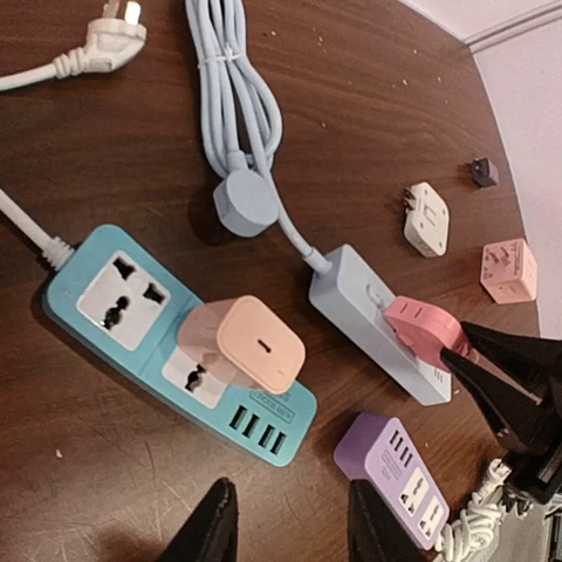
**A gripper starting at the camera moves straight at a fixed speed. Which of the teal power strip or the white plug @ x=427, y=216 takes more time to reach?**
The white plug

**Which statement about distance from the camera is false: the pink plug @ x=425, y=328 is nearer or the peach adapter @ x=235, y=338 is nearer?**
The pink plug is nearer

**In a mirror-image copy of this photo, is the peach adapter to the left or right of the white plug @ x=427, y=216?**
Right

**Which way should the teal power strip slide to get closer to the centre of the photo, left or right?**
Right

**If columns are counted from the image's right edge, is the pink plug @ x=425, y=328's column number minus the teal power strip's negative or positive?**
Negative

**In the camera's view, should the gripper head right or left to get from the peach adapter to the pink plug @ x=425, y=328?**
Right

